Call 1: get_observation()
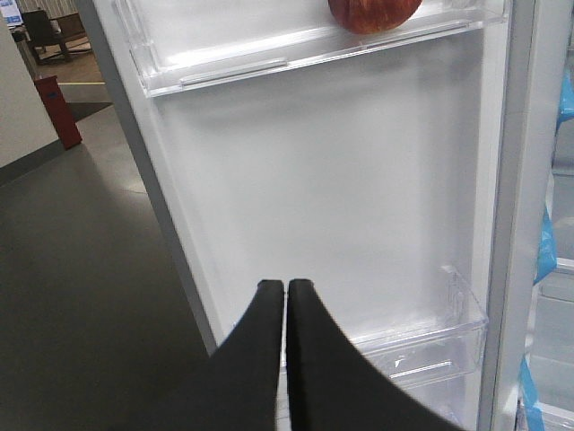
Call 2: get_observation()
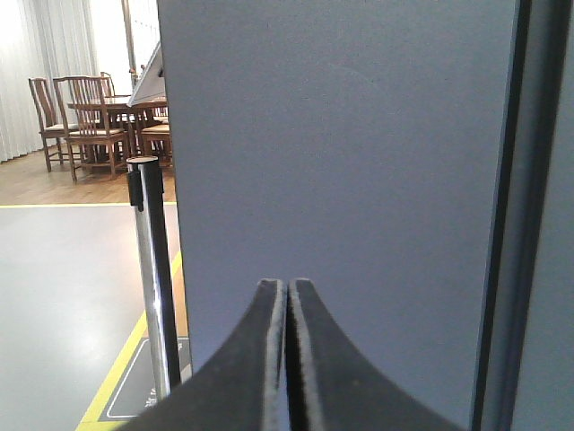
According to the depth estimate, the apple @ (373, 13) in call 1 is 31.0cm from the camera.
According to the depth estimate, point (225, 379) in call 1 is 7.2cm from the camera.
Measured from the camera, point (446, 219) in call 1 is 47.0cm away.
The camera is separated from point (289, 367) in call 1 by 9.7cm.
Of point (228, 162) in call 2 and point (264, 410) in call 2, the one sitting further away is point (228, 162) in call 2.
